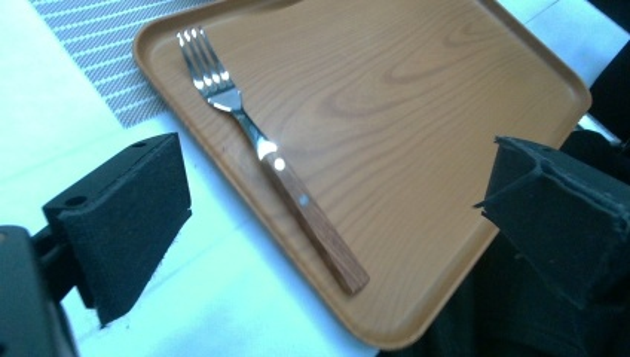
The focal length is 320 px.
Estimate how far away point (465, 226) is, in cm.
23.6
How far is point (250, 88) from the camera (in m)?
0.233
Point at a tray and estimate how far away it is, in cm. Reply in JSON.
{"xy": [385, 85], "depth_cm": 27.4}
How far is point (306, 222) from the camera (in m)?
0.201
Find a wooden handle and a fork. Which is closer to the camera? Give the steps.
Wooden handle: at (351, 275), depth ≈ 19.5 cm
Fork: at (213, 82), depth ≈ 22.4 cm
Comparison: 19.5 < 22.4
Answer: wooden handle
